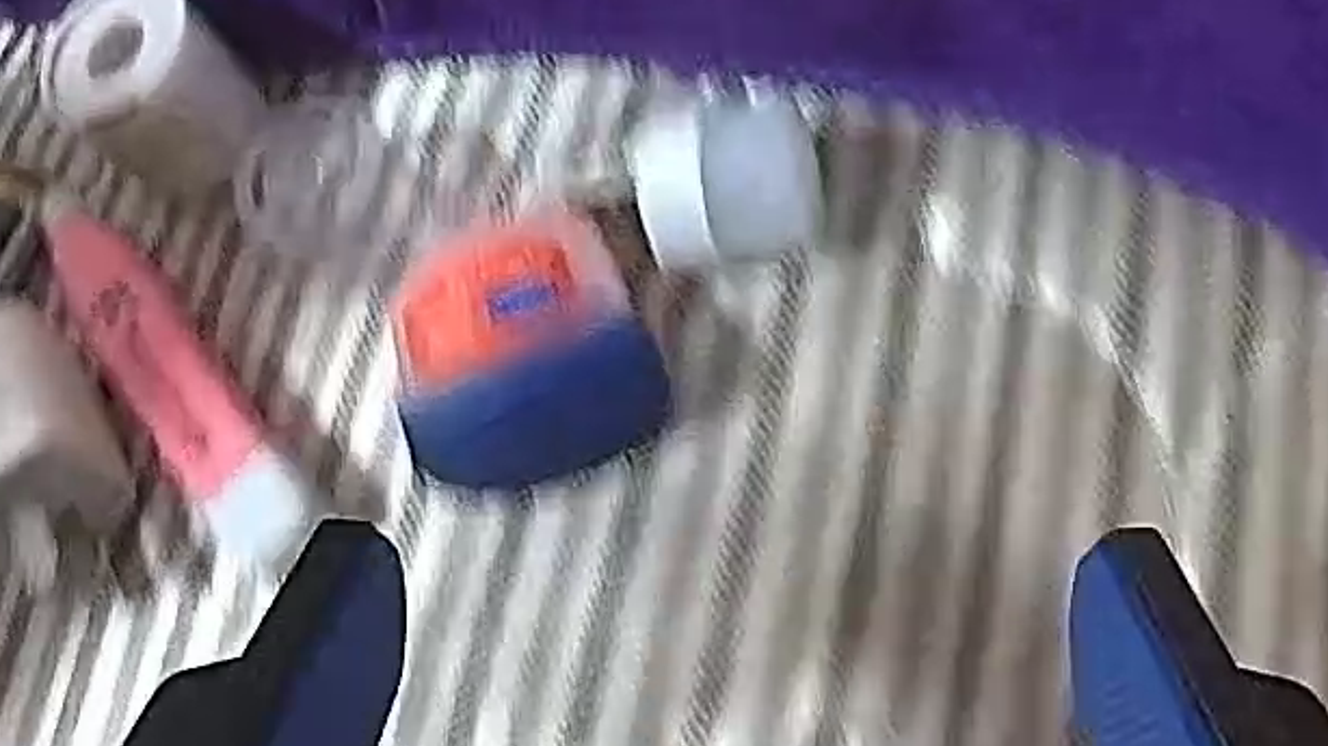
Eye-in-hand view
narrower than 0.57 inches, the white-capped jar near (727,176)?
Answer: No.
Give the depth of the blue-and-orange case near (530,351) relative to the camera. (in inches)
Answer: Approx. 6.7 inches.
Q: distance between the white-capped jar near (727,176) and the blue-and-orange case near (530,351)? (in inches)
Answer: Approx. 1.4 inches.
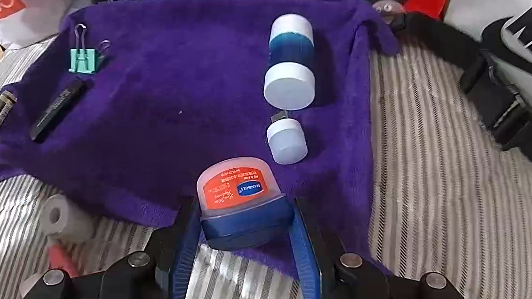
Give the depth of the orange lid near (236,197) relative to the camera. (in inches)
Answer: Approx. 4.4 inches.
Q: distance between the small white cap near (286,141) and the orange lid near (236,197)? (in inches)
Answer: Approx. 2.9 inches.
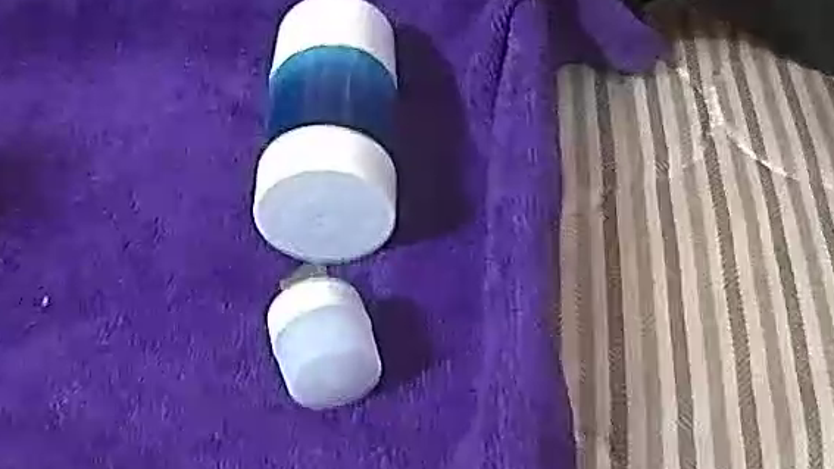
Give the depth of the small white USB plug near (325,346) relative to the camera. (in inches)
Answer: Approx. 7.9 inches.
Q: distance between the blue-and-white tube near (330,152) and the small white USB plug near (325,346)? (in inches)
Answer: Approx. 1.9 inches.
